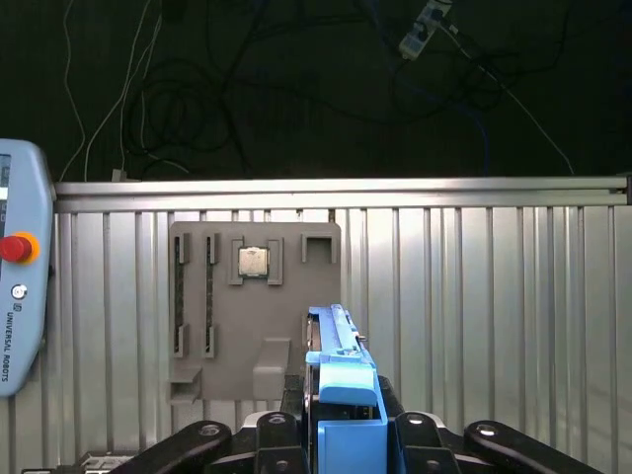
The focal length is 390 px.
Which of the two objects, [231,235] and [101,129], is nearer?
[231,235]

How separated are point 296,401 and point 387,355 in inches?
14.91

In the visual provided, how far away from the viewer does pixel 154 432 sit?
47.8 centimetres

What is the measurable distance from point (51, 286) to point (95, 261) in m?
0.061

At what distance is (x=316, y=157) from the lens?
131.6 cm

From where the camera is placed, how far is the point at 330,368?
133 mm

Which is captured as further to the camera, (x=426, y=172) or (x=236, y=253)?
(x=426, y=172)

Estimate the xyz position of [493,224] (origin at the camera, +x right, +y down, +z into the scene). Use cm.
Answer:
(22.4, -2.2, 49.1)

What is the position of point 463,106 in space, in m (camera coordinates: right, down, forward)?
(0.504, -0.465, 1.326)

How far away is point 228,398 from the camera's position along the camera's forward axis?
1.557ft

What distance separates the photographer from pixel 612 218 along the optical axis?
1.630 ft

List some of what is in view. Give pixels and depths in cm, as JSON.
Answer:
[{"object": "teach pendant", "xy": [20, 276], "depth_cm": 44.0}, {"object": "disk", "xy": [341, 380], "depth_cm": 12.6}, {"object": "chip", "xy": [253, 262], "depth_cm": 46.3}, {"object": "grey fixture tray", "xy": [253, 316], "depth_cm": 47.4}]

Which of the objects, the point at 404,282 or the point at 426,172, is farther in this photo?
the point at 426,172

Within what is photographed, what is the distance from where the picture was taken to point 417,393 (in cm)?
48.7

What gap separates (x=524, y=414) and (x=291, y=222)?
381 millimetres

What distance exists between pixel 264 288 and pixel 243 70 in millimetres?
1064

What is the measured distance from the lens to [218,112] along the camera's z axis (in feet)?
4.295

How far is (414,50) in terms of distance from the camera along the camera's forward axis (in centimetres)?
131.5
